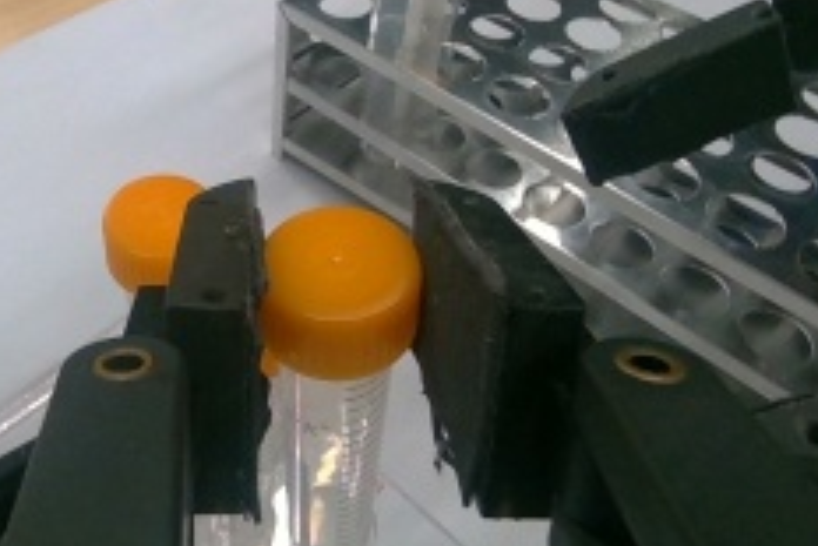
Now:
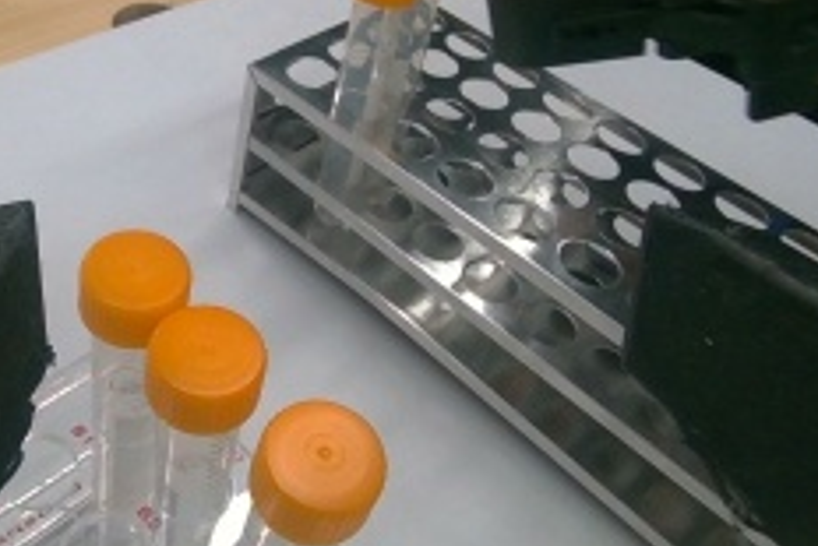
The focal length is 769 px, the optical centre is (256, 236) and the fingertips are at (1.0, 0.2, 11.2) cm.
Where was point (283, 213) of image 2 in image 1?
[331, 156]
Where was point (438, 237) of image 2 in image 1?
[496, 165]
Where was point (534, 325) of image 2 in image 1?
[606, 248]
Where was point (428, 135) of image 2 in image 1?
[476, 57]
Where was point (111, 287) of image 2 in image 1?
[137, 236]
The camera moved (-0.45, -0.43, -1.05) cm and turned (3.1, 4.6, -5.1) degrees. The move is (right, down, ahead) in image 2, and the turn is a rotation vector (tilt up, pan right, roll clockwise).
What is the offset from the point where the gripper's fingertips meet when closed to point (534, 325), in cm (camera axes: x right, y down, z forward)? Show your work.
Match in image 1: (606, 248)
Lens distortion: small
Without the rotation = (606, 248) rotated by (-3.1, -4.6, 5.1) degrees = (531, 316)
Shift in y = 316 − 325 = -9 px, too small to triangulate
Depth by eye ≈ 24.6 cm
Right of the camera = (x − centre x) × depth ÷ focal length = (534 − 256) × 24.6 ÷ 769 = 8.9 cm
Down from the camera = (y − centre y) × depth ÷ focal length = (325 − 236) × 24.6 ÷ 769 = 2.8 cm
From the fingertips = (right, down, depth) − fingertips = (8.9, 2.8, 24.6) − (1.0, 0.2, 11.2) = (7.9, 2.6, 13.4) cm
Is that point where the fingertips would close? no
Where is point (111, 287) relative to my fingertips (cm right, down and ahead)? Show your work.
Match in image 1: (137, 236)
Lens distortion: small
Without the rotation = (137, 236) rotated by (-3.1, -4.6, 5.1) degrees = (71, 264)
Shift in x = 71 − 111 = -40 px
Pixels from centre = 71 − 256 = -185 px
Depth = (focal length × move right − pixels from centre × move ahead) ÷ shift = (769 × (-0.45) − (-185) × (-1.05)) ÷ (-40) = (-346.05 − 194.25) ÷ (-40) = -540.3 ÷ (-40) = 13.5 cm
Right of the camera = (x − centre x) × depth ÷ focal length = (111 − 256) × 13.5 ÷ 769 = -2.5 cm
Down from the camera = (y − centre y) × depth ÷ focal length = (287 − 236) × 13.5 ÷ 769 = 0.9 cm
From the fingertips = (right, down, depth) − fingertips = (-2.5, 0.9, 13.5) − (1.0, 0.2, 11.2) = (-3.5, 0.7, 2.3) cm
Is that point where the fingertips would close? no
